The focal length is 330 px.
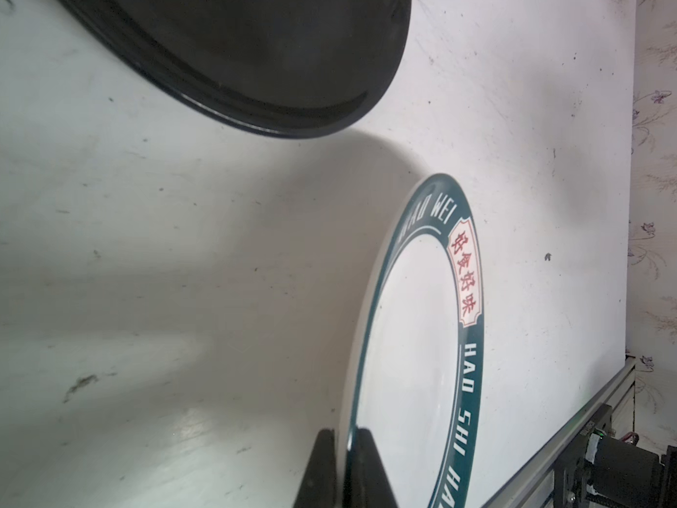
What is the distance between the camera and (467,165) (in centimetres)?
21.8

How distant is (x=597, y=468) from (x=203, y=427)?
18.26 inches

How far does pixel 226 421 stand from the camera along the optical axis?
0.120 metres

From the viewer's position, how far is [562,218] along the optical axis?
336mm

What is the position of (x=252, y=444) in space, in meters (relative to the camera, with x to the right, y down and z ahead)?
(-0.033, 0.069, 0.127)

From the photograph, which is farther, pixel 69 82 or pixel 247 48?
pixel 247 48

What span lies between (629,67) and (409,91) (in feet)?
1.895

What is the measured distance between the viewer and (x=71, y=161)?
0.297 feet

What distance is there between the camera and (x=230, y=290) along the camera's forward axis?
118mm

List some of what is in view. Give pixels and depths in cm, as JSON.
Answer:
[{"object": "lettered plate", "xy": [415, 325], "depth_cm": 18.4}]

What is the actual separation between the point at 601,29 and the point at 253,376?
56.0cm

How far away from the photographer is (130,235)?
99 mm

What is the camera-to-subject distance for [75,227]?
91 mm

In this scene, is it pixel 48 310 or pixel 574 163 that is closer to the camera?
pixel 48 310

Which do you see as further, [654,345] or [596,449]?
[654,345]

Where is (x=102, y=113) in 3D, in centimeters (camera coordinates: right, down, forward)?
(-6.6, -3.7, 9.5)

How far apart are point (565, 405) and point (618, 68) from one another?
45.3 centimetres

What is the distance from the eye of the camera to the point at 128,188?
3.88 inches
